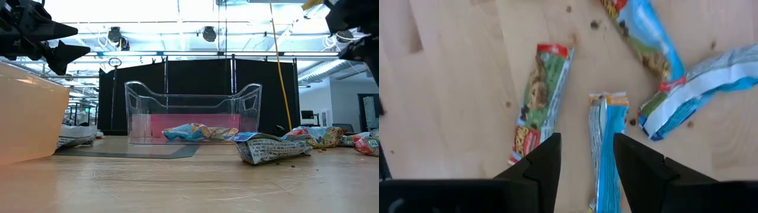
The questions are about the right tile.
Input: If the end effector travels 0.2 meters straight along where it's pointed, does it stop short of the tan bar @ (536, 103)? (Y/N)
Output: N
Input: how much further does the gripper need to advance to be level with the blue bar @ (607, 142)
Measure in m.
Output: ~0.060 meters
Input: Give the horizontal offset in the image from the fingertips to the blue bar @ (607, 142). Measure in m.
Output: 0.025 meters right
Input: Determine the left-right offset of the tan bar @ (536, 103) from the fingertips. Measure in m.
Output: 0.042 meters left
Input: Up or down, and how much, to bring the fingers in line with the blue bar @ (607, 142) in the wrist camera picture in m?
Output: 0.037 meters down
